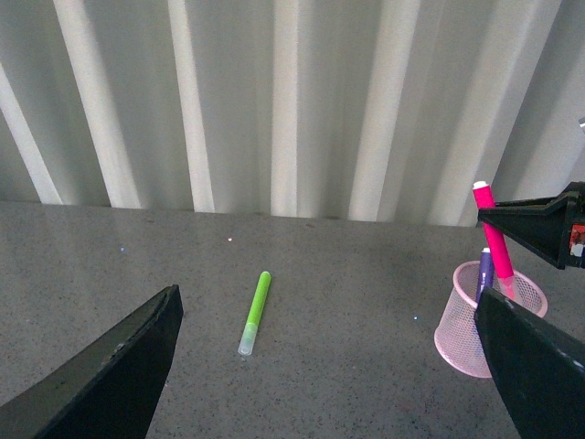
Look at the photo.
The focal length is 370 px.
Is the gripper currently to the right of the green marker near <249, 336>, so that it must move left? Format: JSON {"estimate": true}
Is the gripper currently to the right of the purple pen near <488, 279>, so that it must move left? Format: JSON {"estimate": false}
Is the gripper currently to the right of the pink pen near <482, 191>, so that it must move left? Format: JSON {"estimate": false}
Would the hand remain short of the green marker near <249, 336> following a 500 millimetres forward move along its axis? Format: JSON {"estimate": false}
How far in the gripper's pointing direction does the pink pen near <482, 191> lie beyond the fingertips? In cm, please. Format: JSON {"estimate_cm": 20.6}
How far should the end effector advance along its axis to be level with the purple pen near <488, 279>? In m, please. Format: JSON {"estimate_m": 0.238}
